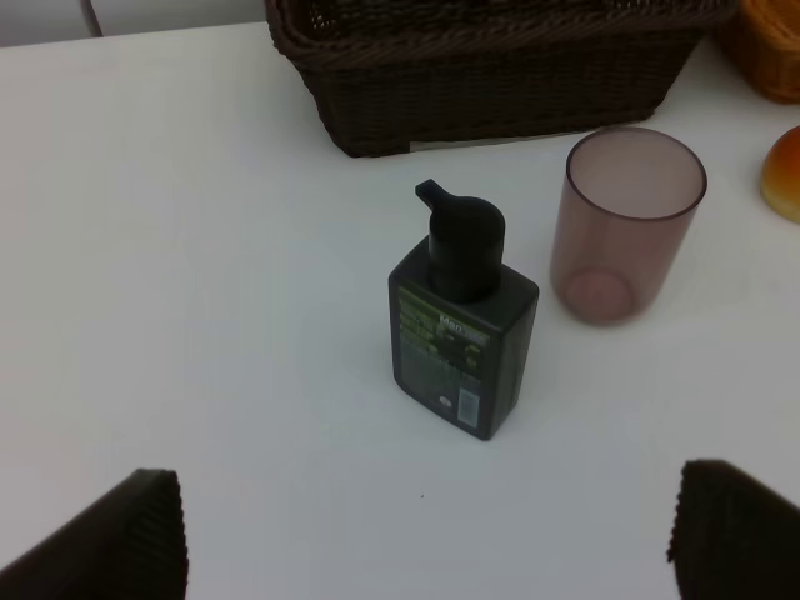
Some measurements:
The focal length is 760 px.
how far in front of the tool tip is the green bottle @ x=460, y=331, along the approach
19.8 cm ahead.

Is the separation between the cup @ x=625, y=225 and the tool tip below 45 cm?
Yes

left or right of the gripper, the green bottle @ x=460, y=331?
Right.

